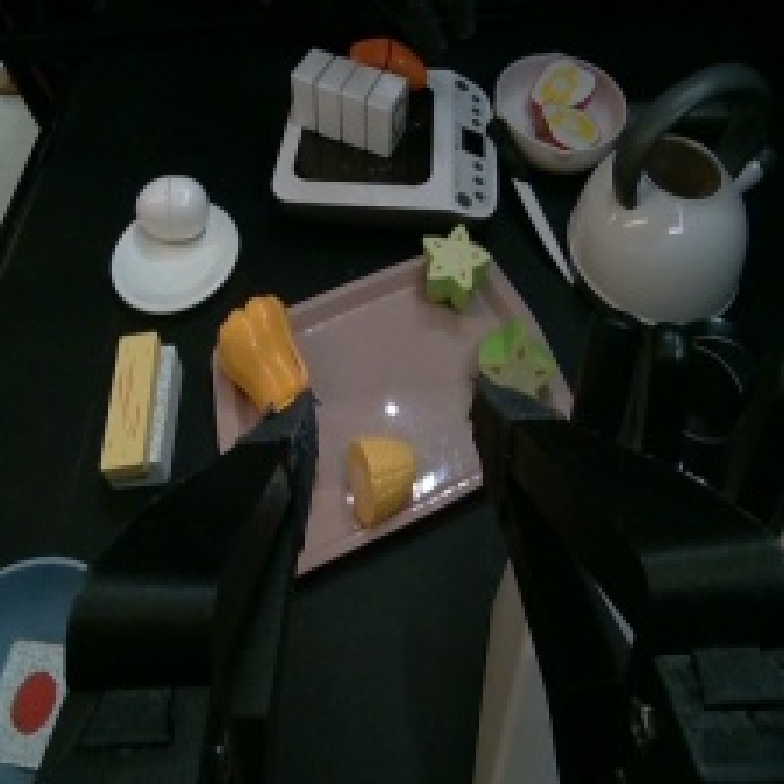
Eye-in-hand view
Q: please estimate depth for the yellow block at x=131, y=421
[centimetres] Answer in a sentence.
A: Judging by eye, the yellow block at x=131, y=421 is 34 cm from the camera.
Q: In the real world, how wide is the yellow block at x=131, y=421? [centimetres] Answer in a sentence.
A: Edge to edge, the yellow block at x=131, y=421 spans 3 cm.
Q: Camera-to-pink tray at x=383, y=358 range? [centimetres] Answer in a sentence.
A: The pink tray at x=383, y=358 sits 40 cm from the camera.
